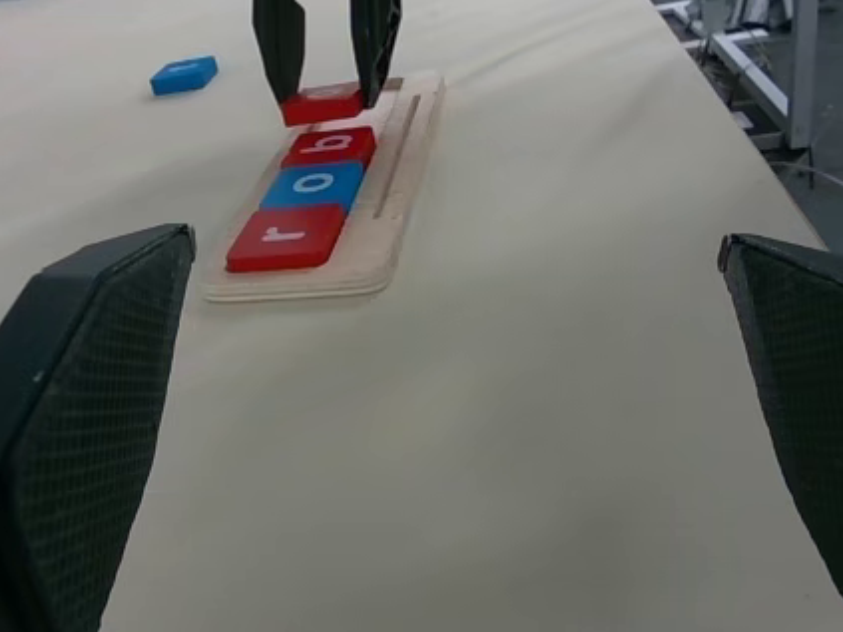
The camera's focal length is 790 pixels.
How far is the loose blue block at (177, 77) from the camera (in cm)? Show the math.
Physical span ≈ 3.6 cm
Edge pixels: (150, 83), (218, 70)
Span in the image = √((218 - 150)² + (83 - 70)²) = 69 px
Depth = focal length × physical span / span in the image = 790 × 3.6 / 69 = 41.2 cm
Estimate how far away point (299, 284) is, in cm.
21.1
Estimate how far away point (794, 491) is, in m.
0.086
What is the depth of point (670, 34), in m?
0.349
